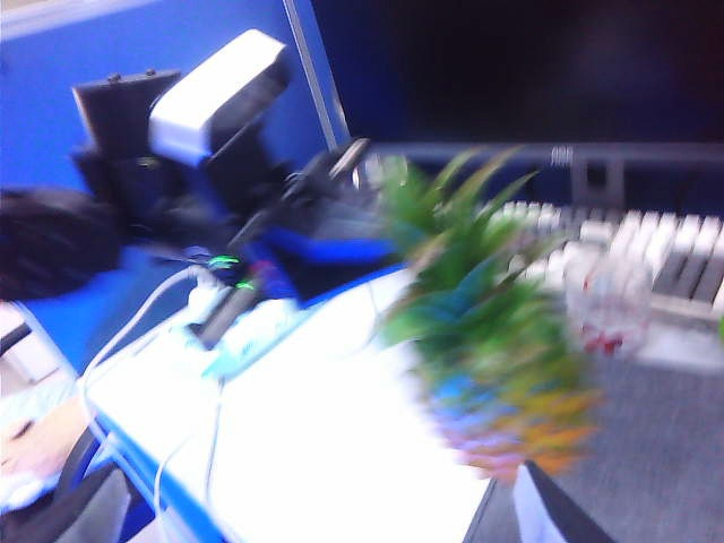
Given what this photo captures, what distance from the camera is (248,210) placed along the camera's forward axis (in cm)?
27.0

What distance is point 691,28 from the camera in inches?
16.76

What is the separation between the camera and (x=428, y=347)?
26.0 cm

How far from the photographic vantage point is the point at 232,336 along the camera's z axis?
644 millimetres

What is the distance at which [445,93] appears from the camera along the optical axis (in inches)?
23.85

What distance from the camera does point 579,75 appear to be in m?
0.503

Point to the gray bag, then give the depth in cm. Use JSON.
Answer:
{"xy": [645, 442], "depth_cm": 41.4}

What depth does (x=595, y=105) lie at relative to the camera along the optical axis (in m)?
0.511

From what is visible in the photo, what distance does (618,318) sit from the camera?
1.641 feet

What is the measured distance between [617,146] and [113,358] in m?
0.723

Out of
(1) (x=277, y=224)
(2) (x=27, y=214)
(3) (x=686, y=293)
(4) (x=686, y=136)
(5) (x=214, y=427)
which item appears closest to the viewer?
(1) (x=277, y=224)

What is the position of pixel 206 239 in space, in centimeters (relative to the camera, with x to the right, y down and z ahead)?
(-9.2, -1.7, 29.4)

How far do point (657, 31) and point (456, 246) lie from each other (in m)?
0.360

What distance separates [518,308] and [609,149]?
0.369 meters

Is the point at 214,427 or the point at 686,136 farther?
the point at 214,427

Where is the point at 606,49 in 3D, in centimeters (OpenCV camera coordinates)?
(21.9, -20.3, 47.5)

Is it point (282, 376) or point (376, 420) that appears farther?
point (282, 376)

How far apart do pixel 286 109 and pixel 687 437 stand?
0.789 metres

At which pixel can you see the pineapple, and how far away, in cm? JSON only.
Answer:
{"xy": [498, 341], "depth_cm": 24.0}
